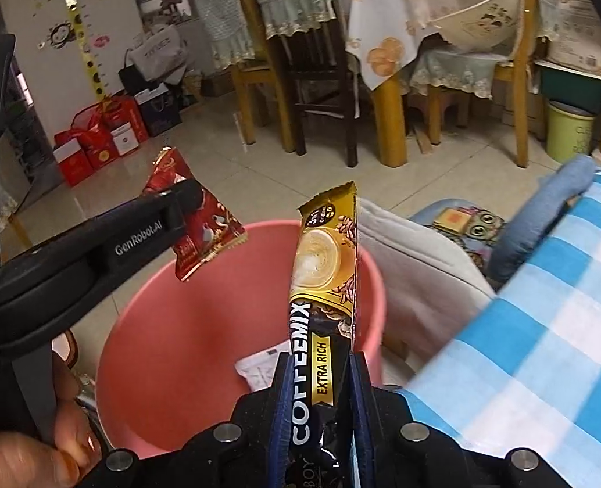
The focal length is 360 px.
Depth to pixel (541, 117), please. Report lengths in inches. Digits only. 49.9
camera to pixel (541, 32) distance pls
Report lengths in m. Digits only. 0.903
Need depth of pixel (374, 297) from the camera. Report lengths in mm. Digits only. 213
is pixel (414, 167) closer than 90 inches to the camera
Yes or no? Yes
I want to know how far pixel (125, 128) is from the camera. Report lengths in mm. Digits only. 2483
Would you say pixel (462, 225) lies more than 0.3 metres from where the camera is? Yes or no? Yes
